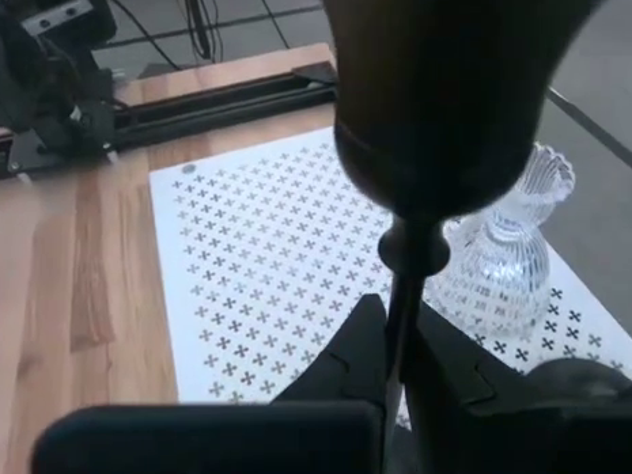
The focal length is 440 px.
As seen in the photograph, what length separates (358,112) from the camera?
6.9 cm

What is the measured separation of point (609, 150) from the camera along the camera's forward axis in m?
1.657

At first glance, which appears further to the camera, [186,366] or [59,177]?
[59,177]

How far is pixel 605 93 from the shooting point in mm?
1896

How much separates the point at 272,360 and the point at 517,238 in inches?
5.31

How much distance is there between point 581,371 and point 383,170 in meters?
0.187

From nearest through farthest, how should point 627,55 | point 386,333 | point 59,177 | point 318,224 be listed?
point 386,333
point 318,224
point 59,177
point 627,55

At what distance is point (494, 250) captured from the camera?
0.207 meters

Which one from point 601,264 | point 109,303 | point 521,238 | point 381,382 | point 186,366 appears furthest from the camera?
point 601,264

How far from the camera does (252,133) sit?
0.602 meters

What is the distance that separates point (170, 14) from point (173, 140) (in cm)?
238.6

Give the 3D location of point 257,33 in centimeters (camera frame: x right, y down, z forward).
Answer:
(-31.8, -113.2, 249.3)

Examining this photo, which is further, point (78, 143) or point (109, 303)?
point (78, 143)

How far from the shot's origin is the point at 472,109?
0.061 metres

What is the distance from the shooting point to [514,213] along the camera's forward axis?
0.597 ft

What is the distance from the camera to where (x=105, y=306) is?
445mm

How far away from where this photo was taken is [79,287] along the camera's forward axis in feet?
1.519

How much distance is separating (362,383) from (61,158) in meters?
0.614

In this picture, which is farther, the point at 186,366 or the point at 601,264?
the point at 601,264

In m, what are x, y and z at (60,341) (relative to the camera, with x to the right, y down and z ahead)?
(-0.234, 0.097, 0.424)

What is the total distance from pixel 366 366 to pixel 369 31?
49 millimetres

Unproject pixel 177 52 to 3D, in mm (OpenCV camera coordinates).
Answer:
(-693, -934, 2299)

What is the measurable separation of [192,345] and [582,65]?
2428 mm
